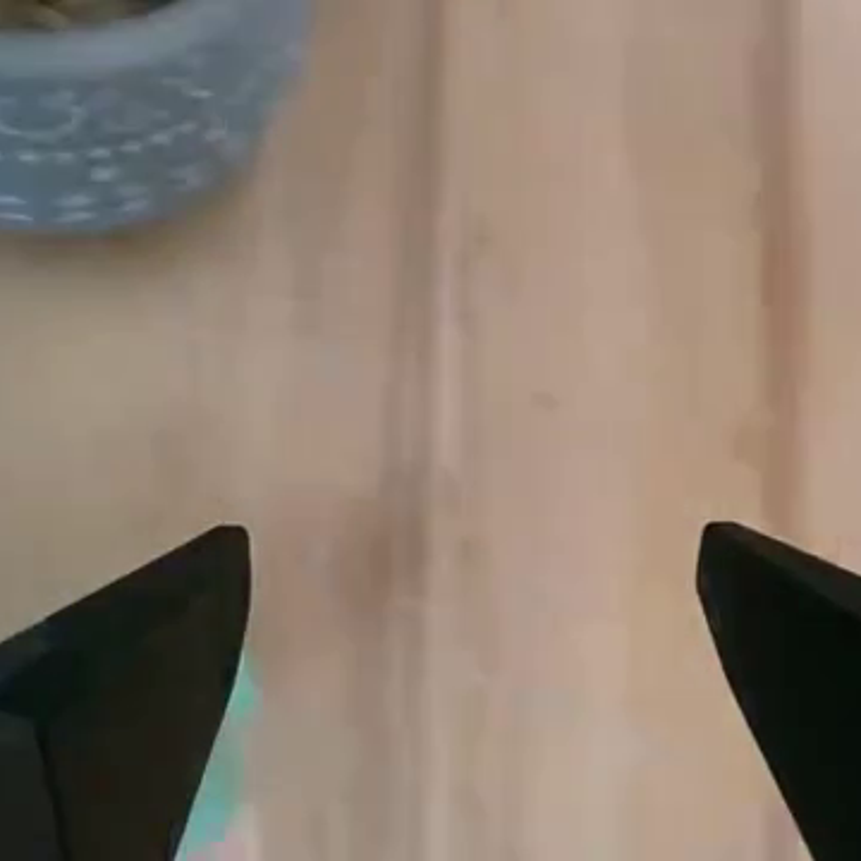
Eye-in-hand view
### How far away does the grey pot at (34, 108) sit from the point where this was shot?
Relative to the camera, the grey pot at (34, 108) sits at a depth of 0.106 metres.

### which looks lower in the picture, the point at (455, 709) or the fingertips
The point at (455, 709) is lower in the picture.

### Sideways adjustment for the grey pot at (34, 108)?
I need to move sideways to line up with the grey pot at (34, 108), and the move is 0.063 metres left.

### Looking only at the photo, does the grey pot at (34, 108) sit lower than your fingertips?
No.

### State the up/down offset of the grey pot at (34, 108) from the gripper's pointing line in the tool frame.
To bring the jaws onto the grey pot at (34, 108) vertically in the wrist view, the gripper should travel 0.060 metres up.

